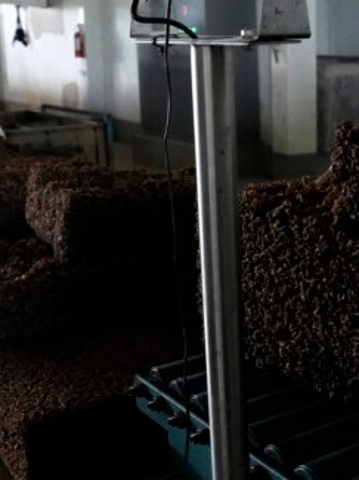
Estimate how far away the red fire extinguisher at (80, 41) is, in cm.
709.8
